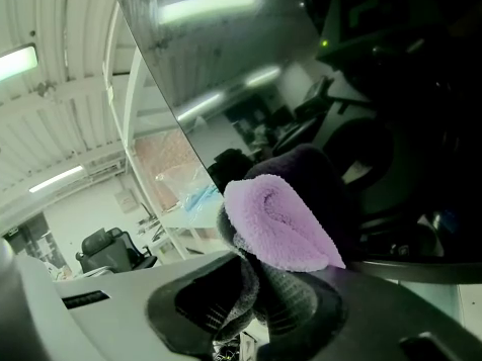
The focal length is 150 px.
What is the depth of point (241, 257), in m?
0.09
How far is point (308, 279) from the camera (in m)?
0.06
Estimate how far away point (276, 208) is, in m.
0.09
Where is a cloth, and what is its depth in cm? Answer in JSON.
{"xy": [276, 228], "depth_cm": 8.2}
